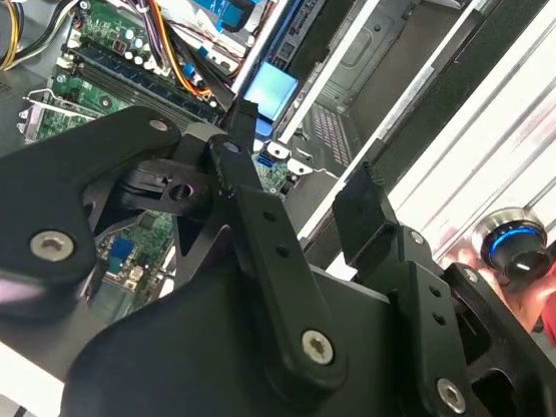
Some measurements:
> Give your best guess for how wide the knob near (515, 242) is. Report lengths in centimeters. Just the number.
6.9
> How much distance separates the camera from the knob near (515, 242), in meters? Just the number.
0.400
